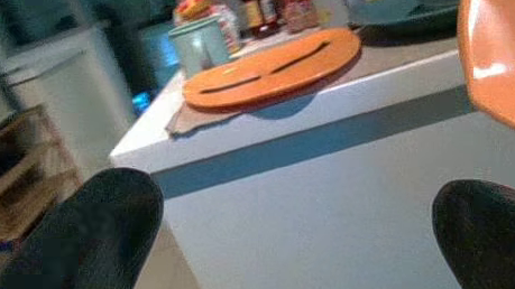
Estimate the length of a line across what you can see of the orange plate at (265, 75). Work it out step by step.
Real size ≈ 20.2 cm
Edge pixels: (187, 102), (359, 43)
Apparent size = sqrt((359 - 187)^2 + (102 - 43)^2) = 182 px
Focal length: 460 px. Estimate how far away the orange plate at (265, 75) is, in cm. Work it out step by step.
Depth = focal length * real size / apparent size = 460 * 20.2 / 182 = 51.1 cm
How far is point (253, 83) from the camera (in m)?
0.49
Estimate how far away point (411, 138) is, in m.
0.46
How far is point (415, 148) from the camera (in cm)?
46.9
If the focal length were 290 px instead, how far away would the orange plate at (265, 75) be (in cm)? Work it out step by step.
Depth = focal length * real size / apparent size = 290 * 20.2 / 182 = 32.2 cm
